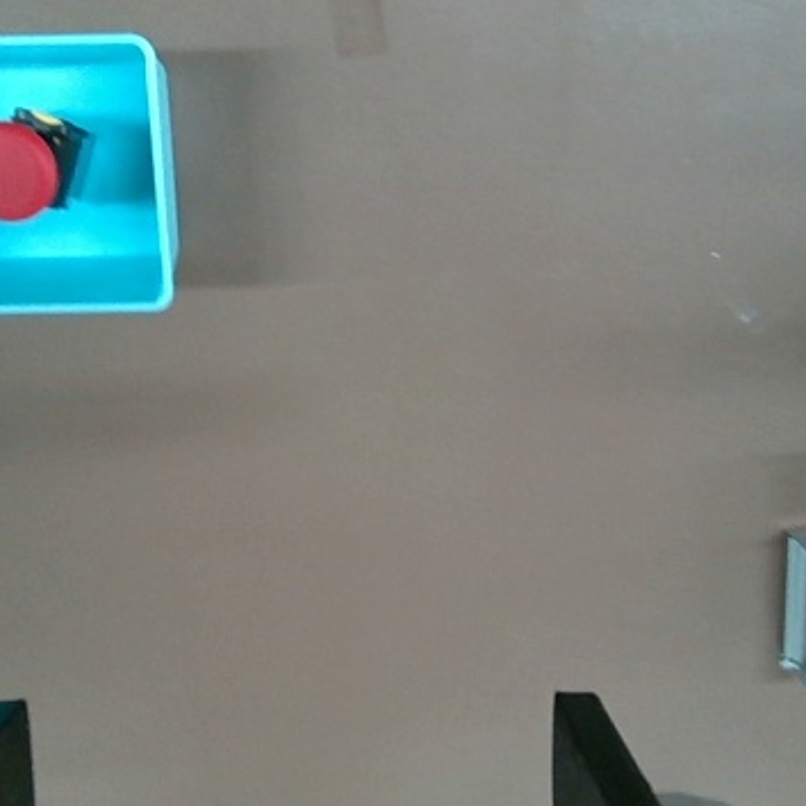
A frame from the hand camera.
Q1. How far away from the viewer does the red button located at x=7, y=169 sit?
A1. The depth is 0.341 m.

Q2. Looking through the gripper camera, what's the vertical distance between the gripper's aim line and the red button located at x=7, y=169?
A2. Shift 0.129 m up to line up.

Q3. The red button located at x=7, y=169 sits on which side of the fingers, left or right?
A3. That's left.

